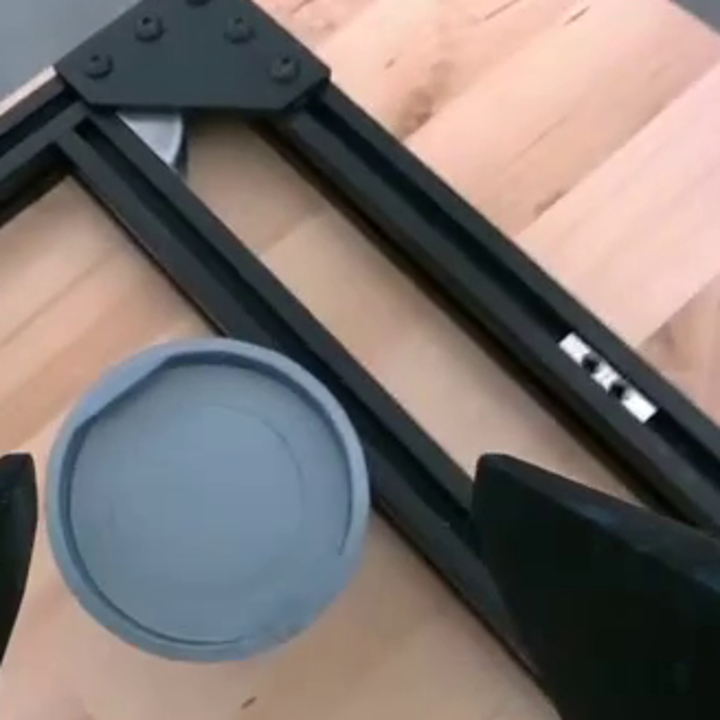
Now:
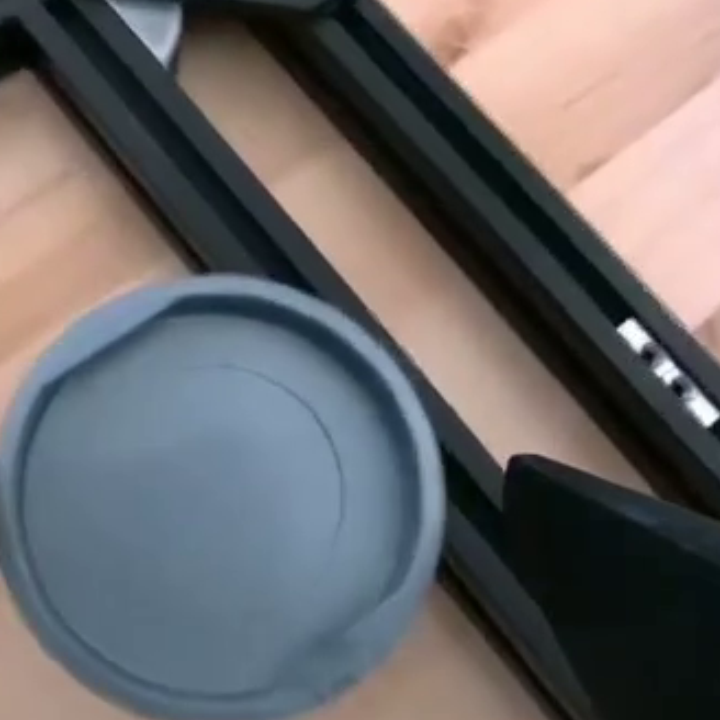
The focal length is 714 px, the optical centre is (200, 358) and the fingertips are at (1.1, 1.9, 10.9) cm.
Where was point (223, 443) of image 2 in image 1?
[215, 459]
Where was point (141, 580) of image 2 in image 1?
[159, 563]
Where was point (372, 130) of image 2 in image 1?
[346, 197]
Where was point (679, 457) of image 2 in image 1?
[625, 451]
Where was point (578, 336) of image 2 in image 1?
[526, 353]
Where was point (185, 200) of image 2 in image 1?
[194, 272]
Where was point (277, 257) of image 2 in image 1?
[271, 310]
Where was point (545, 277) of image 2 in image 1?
[493, 306]
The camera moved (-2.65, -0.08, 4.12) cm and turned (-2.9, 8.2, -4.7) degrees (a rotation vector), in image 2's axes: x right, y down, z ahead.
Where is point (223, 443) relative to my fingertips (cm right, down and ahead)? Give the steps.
In image 1: (215, 459)
Lens distortion: small
Corrected for the turn = (215, 459) rotated by (2.9, -8.2, 4.7) degrees = (106, 420)
Parallax in x = 106 - 223 = -117 px
Pixels from centre = 106 - 200 = -94 px
Depth = (focal length * move right - pixels from centre * move ahead) / parallax = (714 * (-2.65) - (-94) * 4.12) / (-117) = (-1892.1 - (-387.28)) / (-117) = -1504.82 / (-117) = 12.9 cm
Right of the camera = (x - centre x) * depth / focal length = (223 - 200) * 12.9 / 714 = 0.4 cm
Down from the camera = (y - centre y) * depth / focal length = (443 - 358) * 12.9 / 714 = 1.5 cm
From the fingertips = (right, down, depth) - fingertips = (0.4, 1.5, 12.9) - (1.1, 1.9, 10.9) = (-0.7, -0.4, 2.0) cm
Between the fingers? no
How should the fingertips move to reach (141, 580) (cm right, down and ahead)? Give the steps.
In image 1: (159, 563)
Lens distortion: small
Corrected for the turn = (159, 563) rotated by (2.9, -8.2, 4.7) degrees = (41, 520)
Parallax in x = 41 - 141 = -100 px
Pixels from centre = 41 - 200 = -159 px
Depth = (focal length * move right - pixels from centre * move ahead) / parallax = (714 * (-2.65) - (-159) * 4.12) / (-100) = (-1892.1 - (-655.08)) / (-100) = -1237.02 / (-100) = 12.4 cm
Right of the camera = (x - centre x) * depth / focal length = (141 - 200) * 12.4 / 714 = -1.0 cm
Down from the camera = (y - centre y) * depth / focal length = (580 - 358) * 12.4 / 714 = 3.9 cm
From the fingertips = (right, down, depth) - fingertips = (-1.0, 3.9, 12.4) - (1.1, 1.9, 10.9) = (-2.1, 2.0, 1.5) cm
Between the fingers? no
